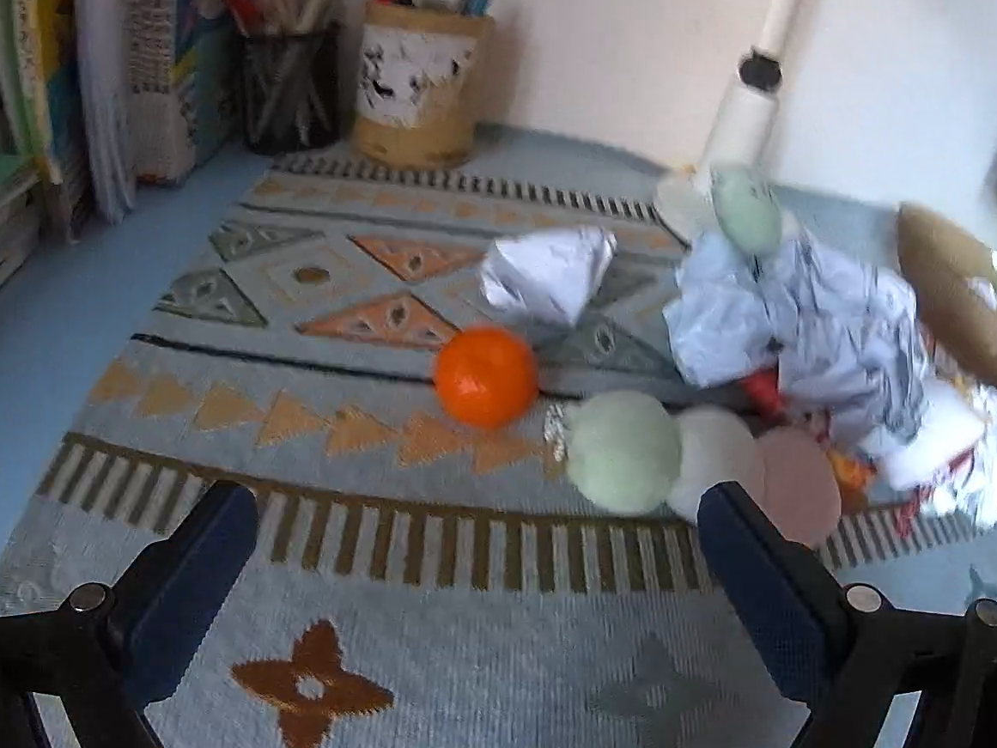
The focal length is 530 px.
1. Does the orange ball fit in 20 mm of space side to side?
nope
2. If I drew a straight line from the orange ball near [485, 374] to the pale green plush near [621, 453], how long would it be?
~55 mm
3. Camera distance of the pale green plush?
~166 mm
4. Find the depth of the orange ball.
~186 mm
